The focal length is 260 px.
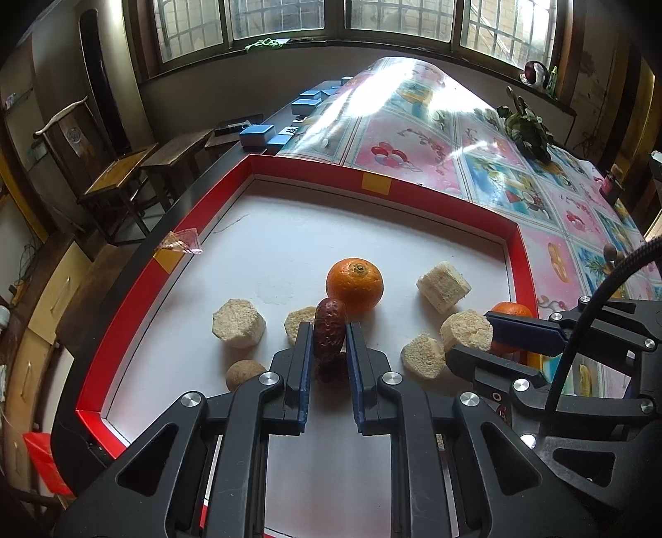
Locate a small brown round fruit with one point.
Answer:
[244,372]

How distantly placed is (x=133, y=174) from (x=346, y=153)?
1.20m

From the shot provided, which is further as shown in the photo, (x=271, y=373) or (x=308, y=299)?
(x=308, y=299)

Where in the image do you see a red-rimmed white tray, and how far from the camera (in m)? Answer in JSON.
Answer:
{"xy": [413, 192], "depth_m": 0.200}

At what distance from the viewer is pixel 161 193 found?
3.619 feet

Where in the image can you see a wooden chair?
(116, 174)

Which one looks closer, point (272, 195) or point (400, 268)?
point (400, 268)

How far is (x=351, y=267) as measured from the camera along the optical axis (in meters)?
0.14

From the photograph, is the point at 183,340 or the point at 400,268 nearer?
the point at 183,340

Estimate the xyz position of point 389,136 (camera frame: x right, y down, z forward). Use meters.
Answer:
(0.077, -0.169, 0.284)

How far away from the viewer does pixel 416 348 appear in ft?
0.42

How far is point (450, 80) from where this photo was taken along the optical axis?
0.41 meters

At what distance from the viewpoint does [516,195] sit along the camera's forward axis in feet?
0.83

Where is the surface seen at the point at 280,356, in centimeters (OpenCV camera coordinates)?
(-1.9, 3.4, 9.5)

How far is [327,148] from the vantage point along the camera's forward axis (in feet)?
0.86

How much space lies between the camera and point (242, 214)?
0.21m

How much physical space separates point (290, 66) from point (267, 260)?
4.325 ft

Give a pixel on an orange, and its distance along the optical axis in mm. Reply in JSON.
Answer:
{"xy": [354, 285], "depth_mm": 135}

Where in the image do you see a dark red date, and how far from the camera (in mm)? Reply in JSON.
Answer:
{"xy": [328, 328], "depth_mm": 117}

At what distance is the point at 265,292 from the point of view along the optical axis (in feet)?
0.54

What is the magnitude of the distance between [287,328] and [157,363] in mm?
93

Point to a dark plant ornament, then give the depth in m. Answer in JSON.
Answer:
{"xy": [526, 128], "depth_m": 0.319}

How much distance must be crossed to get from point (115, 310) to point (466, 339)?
25.2 cm
